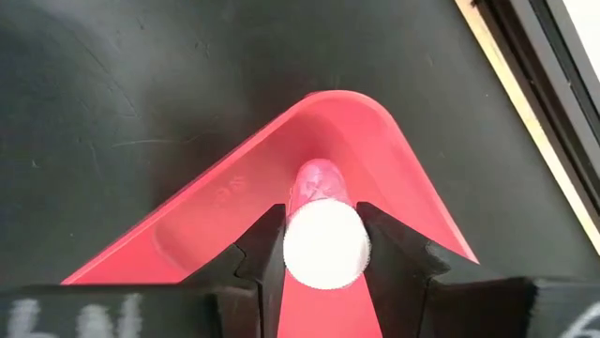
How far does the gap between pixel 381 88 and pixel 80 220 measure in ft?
0.53

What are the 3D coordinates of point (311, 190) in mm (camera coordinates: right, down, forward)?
(4, 8, 101)

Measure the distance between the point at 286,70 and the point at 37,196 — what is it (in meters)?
0.13

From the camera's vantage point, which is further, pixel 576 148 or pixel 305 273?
pixel 576 148

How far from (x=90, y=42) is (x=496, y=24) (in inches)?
7.16

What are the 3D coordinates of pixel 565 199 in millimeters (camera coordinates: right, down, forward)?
(152, 19, 171)

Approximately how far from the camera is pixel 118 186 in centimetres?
14.6

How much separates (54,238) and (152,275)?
2.00 inches

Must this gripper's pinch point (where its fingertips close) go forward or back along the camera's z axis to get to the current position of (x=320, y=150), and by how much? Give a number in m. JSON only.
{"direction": "forward", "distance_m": 0.035}

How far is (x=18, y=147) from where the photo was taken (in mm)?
138

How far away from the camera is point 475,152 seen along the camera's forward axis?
0.16 meters

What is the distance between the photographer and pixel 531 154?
0.16 meters

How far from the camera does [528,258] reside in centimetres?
17.9

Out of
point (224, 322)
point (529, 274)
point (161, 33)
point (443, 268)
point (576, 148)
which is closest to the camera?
point (224, 322)

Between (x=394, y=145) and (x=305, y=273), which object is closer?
(x=305, y=273)

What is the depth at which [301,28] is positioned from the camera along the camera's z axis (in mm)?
136

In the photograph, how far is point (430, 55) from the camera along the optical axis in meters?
0.14

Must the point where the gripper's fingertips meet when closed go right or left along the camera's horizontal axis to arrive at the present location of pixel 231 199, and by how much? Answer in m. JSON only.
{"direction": "left", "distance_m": 0.044}

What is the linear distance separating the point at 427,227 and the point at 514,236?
2.48 inches

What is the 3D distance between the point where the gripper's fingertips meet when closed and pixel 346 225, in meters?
0.03

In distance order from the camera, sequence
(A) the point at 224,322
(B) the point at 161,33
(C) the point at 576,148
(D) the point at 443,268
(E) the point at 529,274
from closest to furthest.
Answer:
(A) the point at 224,322, (D) the point at 443,268, (B) the point at 161,33, (C) the point at 576,148, (E) the point at 529,274

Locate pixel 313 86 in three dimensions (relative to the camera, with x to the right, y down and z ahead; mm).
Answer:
(7, -37, 143)

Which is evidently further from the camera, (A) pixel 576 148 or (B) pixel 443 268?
(A) pixel 576 148

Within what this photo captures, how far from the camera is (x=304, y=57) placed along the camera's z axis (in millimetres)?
139

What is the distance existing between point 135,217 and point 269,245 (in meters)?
0.11

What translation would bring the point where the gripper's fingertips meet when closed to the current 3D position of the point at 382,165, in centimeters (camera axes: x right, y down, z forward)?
(2.9, -1.9, 3.7)

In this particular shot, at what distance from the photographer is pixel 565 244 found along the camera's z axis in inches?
7.07
